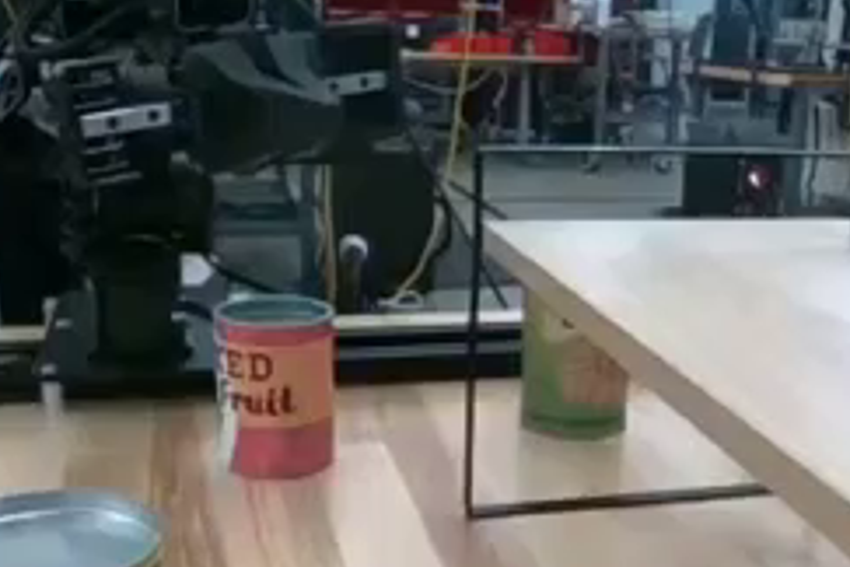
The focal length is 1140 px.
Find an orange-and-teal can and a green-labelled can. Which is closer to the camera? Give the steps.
Orange-and-teal can: at (278, 327), depth ≈ 58.4 cm
Green-labelled can: at (571, 376), depth ≈ 67.4 cm
Depths: 58.4 < 67.4
Closer to the camera: orange-and-teal can
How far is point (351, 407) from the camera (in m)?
0.722
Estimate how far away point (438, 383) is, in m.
0.774
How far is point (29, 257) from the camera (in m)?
1.130
